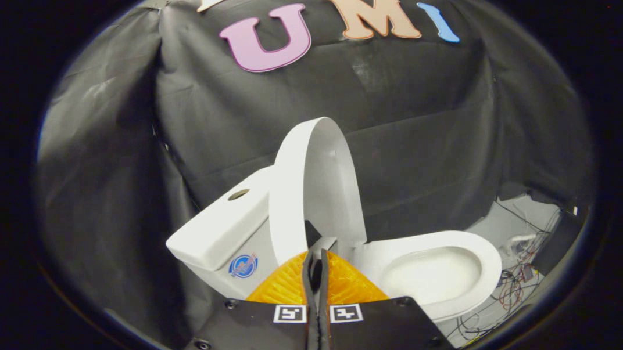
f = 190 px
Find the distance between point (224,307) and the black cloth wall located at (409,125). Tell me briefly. Just about 0.730 m.
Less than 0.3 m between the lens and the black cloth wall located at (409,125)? no
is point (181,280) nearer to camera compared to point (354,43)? yes
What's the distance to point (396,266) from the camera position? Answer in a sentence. It's roughly 0.406 m from the lens.
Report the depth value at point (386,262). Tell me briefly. Maybe 0.403 m.
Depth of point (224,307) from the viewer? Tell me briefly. Somewhere near 0.057 m.
